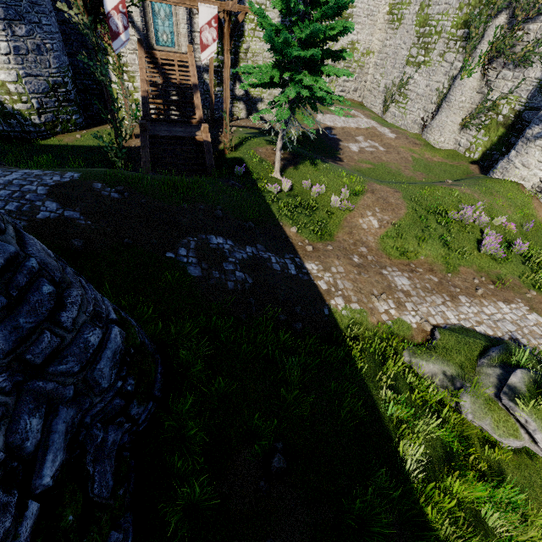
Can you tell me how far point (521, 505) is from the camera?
596cm

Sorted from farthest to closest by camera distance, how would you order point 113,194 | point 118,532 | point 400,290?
point 400,290, point 113,194, point 118,532

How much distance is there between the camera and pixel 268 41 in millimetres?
11211

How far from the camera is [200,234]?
902cm

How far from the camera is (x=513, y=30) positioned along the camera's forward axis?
65.8 ft

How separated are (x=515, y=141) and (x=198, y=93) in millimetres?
23857

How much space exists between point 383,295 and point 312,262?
2.87 metres

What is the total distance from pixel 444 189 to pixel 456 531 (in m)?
16.5

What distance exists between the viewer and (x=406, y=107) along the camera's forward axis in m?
30.3

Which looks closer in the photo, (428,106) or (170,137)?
(170,137)

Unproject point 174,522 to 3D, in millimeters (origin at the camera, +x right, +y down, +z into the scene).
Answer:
(-1462, 3786, 4086)

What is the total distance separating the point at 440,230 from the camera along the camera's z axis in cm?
1380

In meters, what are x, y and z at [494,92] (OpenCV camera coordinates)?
(18.15, -14.50, 22.05)

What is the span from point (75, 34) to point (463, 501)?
31.1 meters

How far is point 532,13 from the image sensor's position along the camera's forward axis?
19.0 metres

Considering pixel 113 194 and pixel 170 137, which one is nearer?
pixel 113 194

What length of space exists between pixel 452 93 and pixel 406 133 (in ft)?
14.6

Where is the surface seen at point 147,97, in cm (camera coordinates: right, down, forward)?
(-720, -1012, 1584)

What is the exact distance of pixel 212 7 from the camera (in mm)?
11820

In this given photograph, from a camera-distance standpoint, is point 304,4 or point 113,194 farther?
point 304,4

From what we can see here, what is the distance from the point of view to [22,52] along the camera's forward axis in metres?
15.6

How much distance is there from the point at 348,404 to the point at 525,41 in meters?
29.3

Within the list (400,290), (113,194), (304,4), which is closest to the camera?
(113,194)
